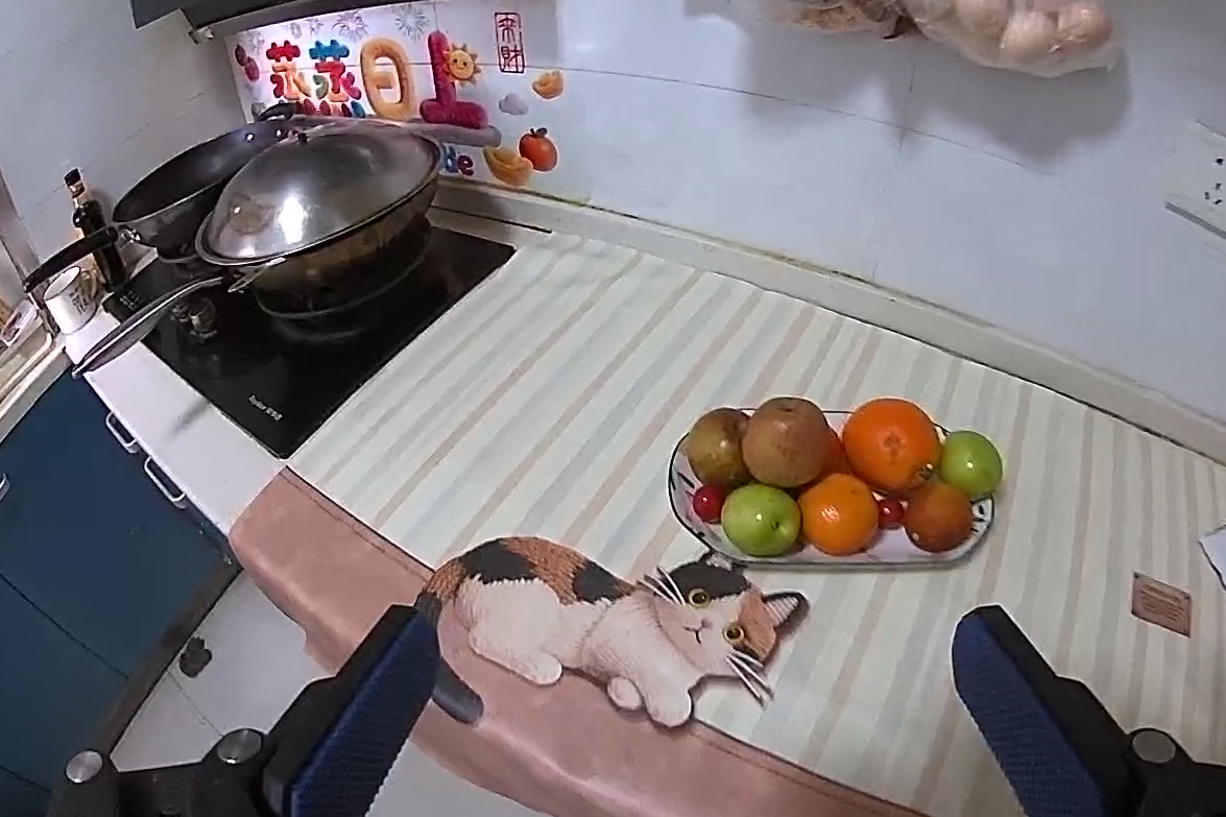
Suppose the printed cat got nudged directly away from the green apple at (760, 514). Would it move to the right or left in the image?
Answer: left
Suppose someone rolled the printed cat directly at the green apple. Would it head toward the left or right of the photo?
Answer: right
